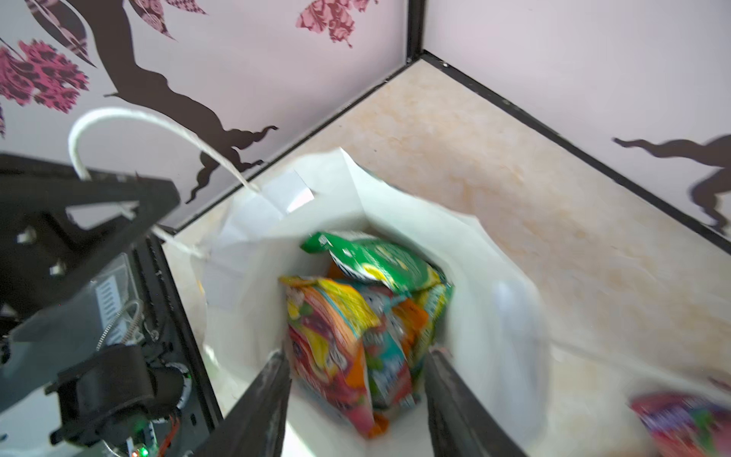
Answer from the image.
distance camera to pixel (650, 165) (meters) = 0.418
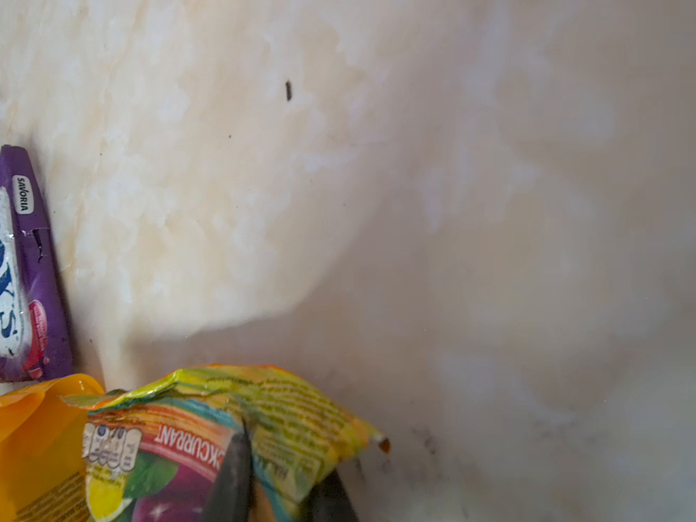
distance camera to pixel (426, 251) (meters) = 0.098
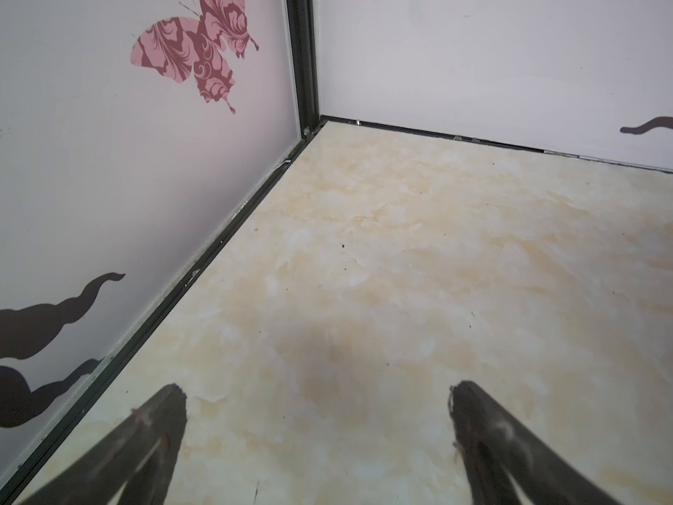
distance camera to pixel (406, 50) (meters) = 0.420
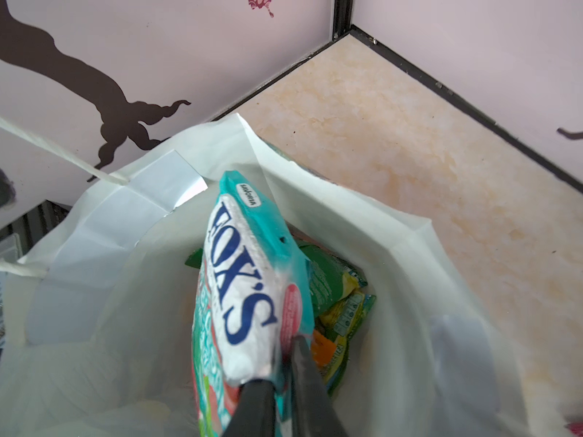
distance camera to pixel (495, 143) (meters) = 0.416
